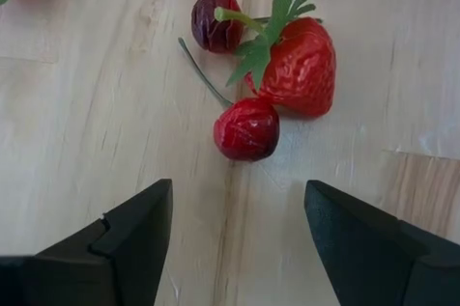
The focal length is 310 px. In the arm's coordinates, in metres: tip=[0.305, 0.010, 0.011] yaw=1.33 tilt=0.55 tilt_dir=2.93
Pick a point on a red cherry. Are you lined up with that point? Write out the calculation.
Red cherry: at (245, 126)
Spot straight below the gripper: (238, 193)
Gap right in the picture ≈ 0.002 m
Gap up in the picture ≈ 0.022 m
Picture right, in the arm's axes = (cos(yaw), sin(yaw)) = (cos(1.33), sin(1.33)) = (0.238, 0.971)
Picture up, in the arm's axes = (-sin(yaw), cos(yaw)) = (-0.971, 0.238)
Move = gap right × picture right + gap up × picture up = 0.002 × (0.238, 0.971) + 0.022 × (-0.971, 0.238) = (-0.021, 0.007) m
New position = tip + move = (0.305, 0.010) + (-0.021, 0.007) = (0.284, 0.017) m
Distance to move = √((-0.021)² + 0.007²) = 0.022 m
Lined up (within 0.02 m)? 0.022 ≥ 0.02, so no
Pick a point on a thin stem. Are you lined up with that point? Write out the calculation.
Thin stem: at (224, 14)
Spot straight below the gripper: (238, 193)
Gap right in the picture ≈ -0.005 m
Gap up in the picture ≈ 0.052 m
Picture right, in the arm's axes = (cos(yaw), sin(yaw)) = (cos(1.33), sin(1.33)) = (0.238, 0.971)
Picture up, in the arm's axes = (-sin(yaw), cos(yaw)) = (-0.971, 0.238)
Move = gap right × picture right + gap up × picture up = -0.005 × (0.238, 0.971) + 0.052 × (-0.971, 0.238) = (-0.052, 0.008) m
New position = tip + move = (0.305, 0.010) + (-0.052, 0.008) = (0.253, 0.018) m
Distance to move = √((-0.052)² + 0.008²) = 0.053 m
Lined up (within 0.02 m)? 0.053 ≥ 0.02, so no
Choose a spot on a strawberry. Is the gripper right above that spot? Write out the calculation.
Strawberry: at (287, 67)
Spot straight below the gripper: (238, 193)
Gap right in the picture ≈ 0.014 m
Gap up in the picture ≈ 0.039 m
Picture right, in the arm's axes = (cos(yaw), sin(yaw)) = (cos(1.33), sin(1.33)) = (0.238, 0.971)
Picture up, in the arm's axes = (-sin(yaw), cos(yaw)) = (-0.971, 0.238)
Move = gap right × picture right + gap up × picture up = 0.014 × (0.238, 0.971) + 0.039 × (-0.971, 0.238) = (-0.035, 0.023) m
New position = tip + move = (0.305, 0.010) + (-0.035, 0.023) = (0.270, 0.033) m
Distance to move = √((-0.035)² + 0.023²) = 0.042 m
Lined up (within 0.02 m)? 0.042 ≥ 0.02, so no
